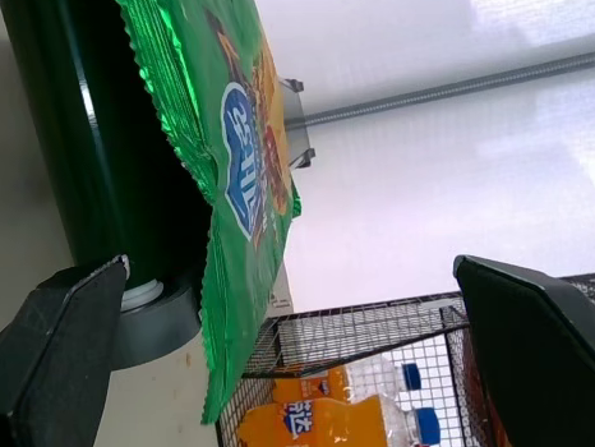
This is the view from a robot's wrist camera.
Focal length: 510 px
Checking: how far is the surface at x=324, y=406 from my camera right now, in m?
0.416 m.
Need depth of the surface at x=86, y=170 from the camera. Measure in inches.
5.2 in.
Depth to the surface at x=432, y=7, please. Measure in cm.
81.4 cm.
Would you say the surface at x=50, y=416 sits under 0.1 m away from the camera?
Yes.
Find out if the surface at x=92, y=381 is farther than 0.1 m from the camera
No.
